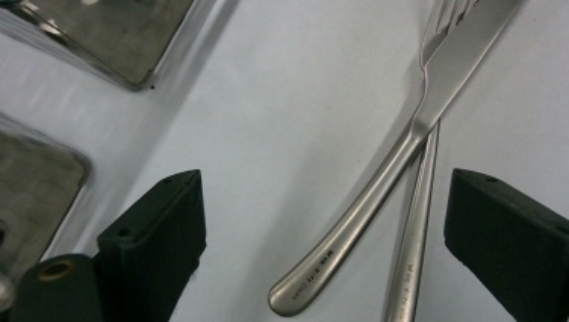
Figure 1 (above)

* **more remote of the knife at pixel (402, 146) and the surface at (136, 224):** knife at pixel (402, 146)
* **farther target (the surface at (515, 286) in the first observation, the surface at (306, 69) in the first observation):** surface at (306, 69) in the first observation
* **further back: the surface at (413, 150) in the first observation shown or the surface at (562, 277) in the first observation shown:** surface at (413, 150) in the first observation shown
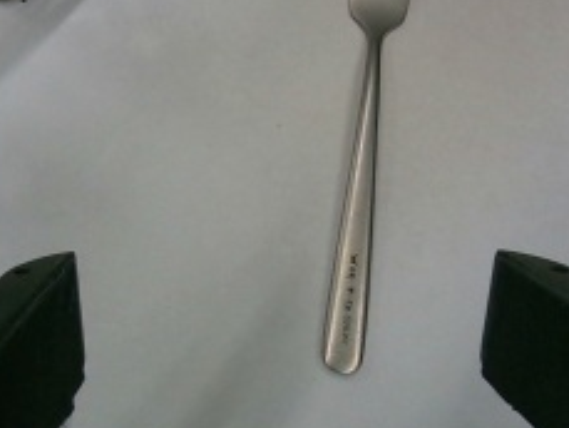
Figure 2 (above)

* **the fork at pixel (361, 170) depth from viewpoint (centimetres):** 19.5
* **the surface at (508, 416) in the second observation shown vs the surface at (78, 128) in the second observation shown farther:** surface at (78, 128) in the second observation shown
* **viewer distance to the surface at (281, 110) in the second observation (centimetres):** 20.3
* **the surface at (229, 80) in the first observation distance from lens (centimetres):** 17.8
